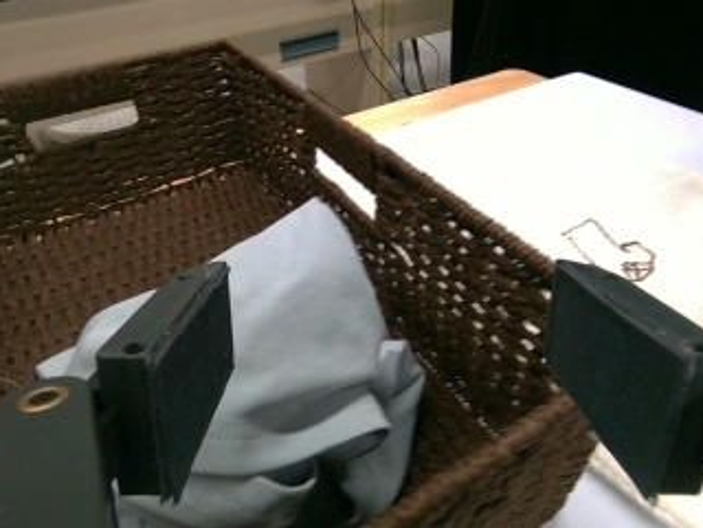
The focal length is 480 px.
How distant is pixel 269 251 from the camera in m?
0.178

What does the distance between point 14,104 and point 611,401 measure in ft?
1.303

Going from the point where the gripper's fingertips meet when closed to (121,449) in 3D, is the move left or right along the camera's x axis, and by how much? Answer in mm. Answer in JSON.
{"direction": "left", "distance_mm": 40}

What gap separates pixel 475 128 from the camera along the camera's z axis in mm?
508

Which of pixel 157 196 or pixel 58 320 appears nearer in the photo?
pixel 58 320

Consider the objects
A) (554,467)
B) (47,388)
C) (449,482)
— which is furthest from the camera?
(554,467)

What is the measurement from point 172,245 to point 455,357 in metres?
0.234

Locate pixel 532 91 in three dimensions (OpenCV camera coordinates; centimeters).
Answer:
(22.1, -21.1, 58.5)

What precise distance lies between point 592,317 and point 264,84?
30.5 centimetres

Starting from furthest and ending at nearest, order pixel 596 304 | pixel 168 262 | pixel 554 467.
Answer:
pixel 168 262 > pixel 554 467 > pixel 596 304

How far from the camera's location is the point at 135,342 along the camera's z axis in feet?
0.224

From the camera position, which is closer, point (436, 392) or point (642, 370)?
point (642, 370)

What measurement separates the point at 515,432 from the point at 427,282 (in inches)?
4.34

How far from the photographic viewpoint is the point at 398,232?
25.0 cm

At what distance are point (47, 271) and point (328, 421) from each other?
0.285 meters

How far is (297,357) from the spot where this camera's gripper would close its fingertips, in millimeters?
59

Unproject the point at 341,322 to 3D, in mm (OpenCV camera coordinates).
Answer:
(-4, 21, 174)

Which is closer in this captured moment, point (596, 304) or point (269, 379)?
point (596, 304)

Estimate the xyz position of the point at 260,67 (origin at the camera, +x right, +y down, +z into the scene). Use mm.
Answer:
(-65, -139, 335)

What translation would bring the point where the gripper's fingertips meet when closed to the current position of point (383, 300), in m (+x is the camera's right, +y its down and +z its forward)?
(0.012, 0.015, 0.181)

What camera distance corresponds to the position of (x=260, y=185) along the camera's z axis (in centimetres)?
42.3

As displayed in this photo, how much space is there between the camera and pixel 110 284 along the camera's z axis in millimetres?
334

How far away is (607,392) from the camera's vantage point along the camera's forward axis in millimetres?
82

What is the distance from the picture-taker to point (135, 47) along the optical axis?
1.268 meters

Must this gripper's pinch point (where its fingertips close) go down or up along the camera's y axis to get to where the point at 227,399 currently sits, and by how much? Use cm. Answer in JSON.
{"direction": "down", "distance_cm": 3.5}

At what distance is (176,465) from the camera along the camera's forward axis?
0.236 ft

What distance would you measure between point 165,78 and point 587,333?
0.379 m
